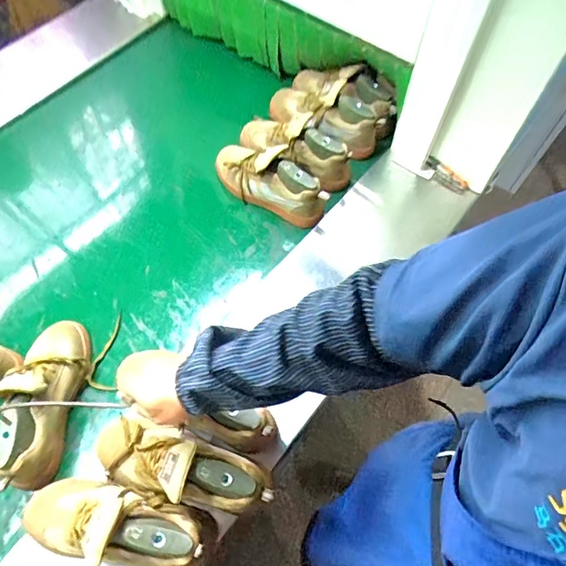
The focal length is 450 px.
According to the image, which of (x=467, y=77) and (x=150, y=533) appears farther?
(x=467, y=77)

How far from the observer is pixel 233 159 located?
3.249 feet

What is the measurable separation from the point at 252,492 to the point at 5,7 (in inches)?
90.08

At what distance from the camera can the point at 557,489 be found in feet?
0.81

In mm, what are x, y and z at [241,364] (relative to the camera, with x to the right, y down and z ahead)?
(-46, 91, 495)

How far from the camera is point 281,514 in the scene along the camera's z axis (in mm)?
1260

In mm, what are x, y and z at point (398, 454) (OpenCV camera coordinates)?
(148, 220, 577)

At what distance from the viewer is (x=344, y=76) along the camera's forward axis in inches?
37.06

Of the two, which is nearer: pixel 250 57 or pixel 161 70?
pixel 250 57

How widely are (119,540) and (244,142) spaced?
0.79 metres

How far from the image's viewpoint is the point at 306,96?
3.290 feet

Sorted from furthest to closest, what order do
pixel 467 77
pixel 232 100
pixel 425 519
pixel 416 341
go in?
pixel 232 100 → pixel 467 77 → pixel 425 519 → pixel 416 341

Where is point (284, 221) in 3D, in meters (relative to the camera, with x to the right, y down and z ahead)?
(0.003, -0.130, 0.954)

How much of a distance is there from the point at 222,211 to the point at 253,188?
0.09 meters

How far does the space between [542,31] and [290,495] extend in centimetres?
120.0

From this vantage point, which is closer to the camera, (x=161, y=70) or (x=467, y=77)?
(x=467, y=77)

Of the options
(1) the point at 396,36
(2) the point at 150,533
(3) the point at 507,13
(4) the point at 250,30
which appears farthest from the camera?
(4) the point at 250,30

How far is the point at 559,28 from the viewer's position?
65.4 cm

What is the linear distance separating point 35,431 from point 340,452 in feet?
2.59

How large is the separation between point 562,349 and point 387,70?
79.2 centimetres

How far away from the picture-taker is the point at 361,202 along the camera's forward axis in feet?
3.87

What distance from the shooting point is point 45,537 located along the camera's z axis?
638 mm

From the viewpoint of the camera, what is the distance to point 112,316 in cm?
88.3
